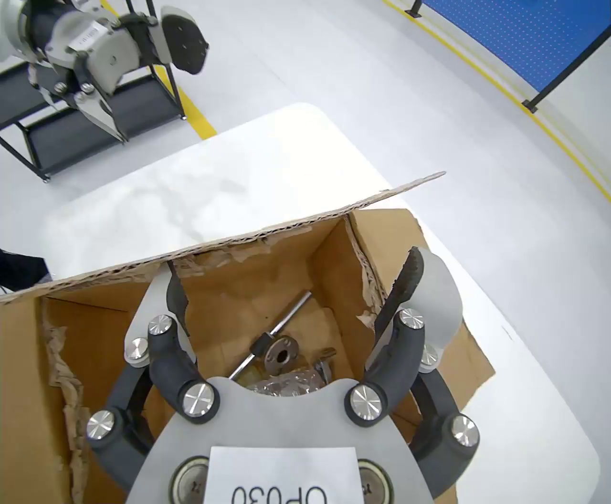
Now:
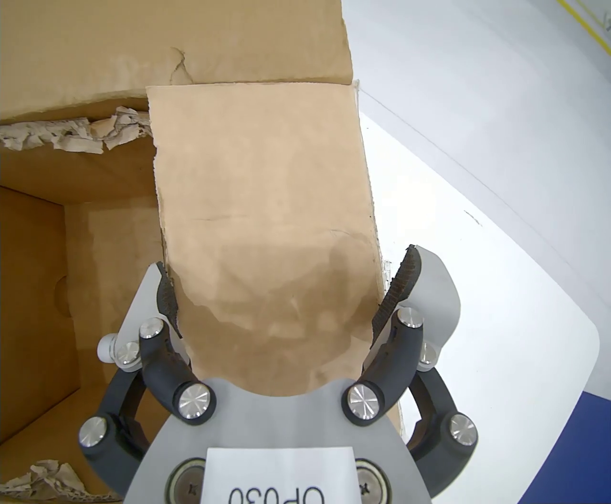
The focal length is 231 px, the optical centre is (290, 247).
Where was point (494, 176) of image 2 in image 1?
[514, 306]
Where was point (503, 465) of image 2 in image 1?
out of view
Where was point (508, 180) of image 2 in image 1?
[526, 313]
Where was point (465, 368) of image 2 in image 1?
[490, 463]
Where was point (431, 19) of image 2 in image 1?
[472, 167]
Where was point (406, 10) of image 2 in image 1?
[453, 156]
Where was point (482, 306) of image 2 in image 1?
[509, 410]
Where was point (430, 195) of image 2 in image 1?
[477, 306]
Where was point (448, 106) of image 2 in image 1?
[479, 236]
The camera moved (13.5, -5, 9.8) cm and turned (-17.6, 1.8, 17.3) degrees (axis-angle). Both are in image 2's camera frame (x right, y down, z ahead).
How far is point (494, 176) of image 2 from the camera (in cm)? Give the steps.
In image 1: (514, 306)
Lens distortion: too large to triangulate
Estimated depth ≈ 105.2 cm
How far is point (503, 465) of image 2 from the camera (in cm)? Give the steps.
In image 1: out of view, so can't triangulate
Estimated depth ≈ 30.8 cm
